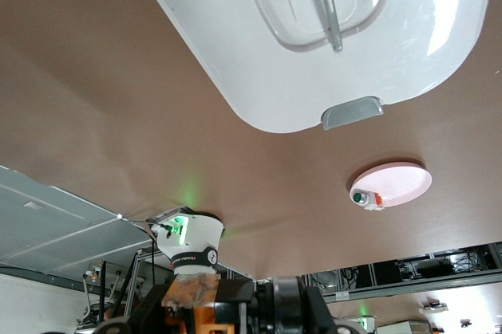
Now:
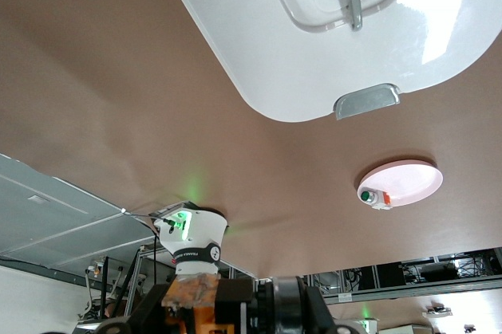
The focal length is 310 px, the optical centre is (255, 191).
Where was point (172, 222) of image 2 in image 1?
[169, 227]
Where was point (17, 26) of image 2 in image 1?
[14, 44]
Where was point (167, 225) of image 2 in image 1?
[164, 231]
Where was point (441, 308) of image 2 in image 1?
[437, 304]
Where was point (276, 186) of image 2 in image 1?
[270, 190]
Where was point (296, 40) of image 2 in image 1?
[282, 59]
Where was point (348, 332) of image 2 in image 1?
on the gripper
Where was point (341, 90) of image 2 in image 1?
[327, 103]
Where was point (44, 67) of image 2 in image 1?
[40, 81]
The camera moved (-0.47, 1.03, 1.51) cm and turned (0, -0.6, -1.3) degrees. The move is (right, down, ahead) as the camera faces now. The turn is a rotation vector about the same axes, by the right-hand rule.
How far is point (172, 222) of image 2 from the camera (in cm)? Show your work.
In image 1: (169, 227)
Lens distortion: small
Corrected for the turn = (169, 227) rotated by (0, 0.6, 1.3) degrees = (172, 225)
Disparity in y = 225 − 222 = 3 px, too small to triangulate
Depth ≈ 87.0 cm
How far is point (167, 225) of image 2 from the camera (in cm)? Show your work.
In image 1: (164, 231)
Lens distortion: small
Corrected for the turn = (164, 231) rotated by (0, 0.6, 1.3) degrees = (167, 229)
Disparity in y = 229 − 225 = 4 px, too small to triangulate
Depth ≈ 89.0 cm
